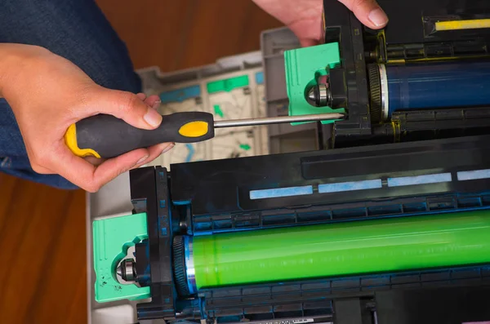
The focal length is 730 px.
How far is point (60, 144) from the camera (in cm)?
54.6
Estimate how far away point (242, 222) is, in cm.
53.1
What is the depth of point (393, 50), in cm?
56.6
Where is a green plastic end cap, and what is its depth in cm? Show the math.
Position in the image: (114, 253)
Edges: (112, 300), (120, 216)
Span in pixels = sqrt((120 - 112)^2 + (300 - 216)^2) = 84 px
Real span ≈ 6.2 cm
Depth = focal length * real span / span in pixels = 730 * 6.2 / 84 = 53.9 cm
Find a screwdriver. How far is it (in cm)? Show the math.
Position in the image: (170, 129)
Edges: (64, 139), (341, 114)
Span in pixels = sqrt((341 - 64)^2 + (139 - 114)^2) = 278 px
Real span ≈ 20.0 cm
Depth = focal length * real span / span in pixels = 730 * 20.0 / 278 = 52.5 cm
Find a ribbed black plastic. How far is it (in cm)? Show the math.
Position in the image: (180, 266)
Edges: (177, 236), (182, 295)
Span in pixels = sqrt((182 - 177)^2 + (295 - 236)^2) = 59 px
Real span ≈ 4.3 cm
Depth = focal length * real span / span in pixels = 730 * 4.3 / 59 = 53.2 cm
